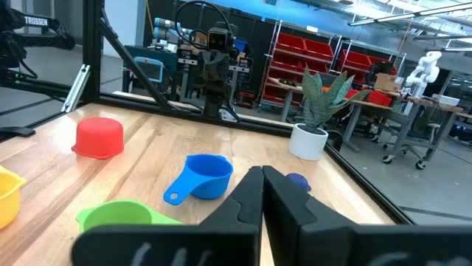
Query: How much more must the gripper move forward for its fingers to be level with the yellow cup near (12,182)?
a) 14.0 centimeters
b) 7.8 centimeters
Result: a)
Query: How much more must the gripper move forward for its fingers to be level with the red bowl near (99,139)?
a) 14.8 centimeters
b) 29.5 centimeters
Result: b)
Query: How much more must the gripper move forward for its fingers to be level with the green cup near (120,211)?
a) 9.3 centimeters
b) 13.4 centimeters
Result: b)
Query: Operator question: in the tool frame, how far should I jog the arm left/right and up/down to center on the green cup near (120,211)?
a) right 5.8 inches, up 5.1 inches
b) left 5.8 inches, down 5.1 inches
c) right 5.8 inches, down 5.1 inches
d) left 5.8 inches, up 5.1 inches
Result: b)
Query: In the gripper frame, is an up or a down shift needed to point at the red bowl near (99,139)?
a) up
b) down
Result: b)
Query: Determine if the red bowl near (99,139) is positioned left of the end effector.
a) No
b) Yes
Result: b)
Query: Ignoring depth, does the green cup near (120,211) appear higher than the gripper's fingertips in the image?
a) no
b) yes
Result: a)
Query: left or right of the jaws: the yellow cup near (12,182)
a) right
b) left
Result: b)
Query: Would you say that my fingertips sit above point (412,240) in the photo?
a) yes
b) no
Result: a)
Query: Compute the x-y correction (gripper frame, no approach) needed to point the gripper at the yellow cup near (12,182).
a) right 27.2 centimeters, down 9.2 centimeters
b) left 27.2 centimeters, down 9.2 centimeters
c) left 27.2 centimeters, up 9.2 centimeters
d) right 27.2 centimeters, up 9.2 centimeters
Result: b)
